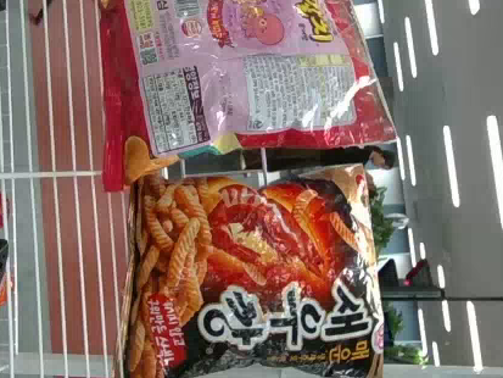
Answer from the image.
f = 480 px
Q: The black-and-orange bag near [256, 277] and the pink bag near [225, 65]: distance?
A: 15.5 cm.
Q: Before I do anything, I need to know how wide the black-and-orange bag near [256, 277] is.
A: 12.8 cm.
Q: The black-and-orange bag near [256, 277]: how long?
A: 19.2 cm.
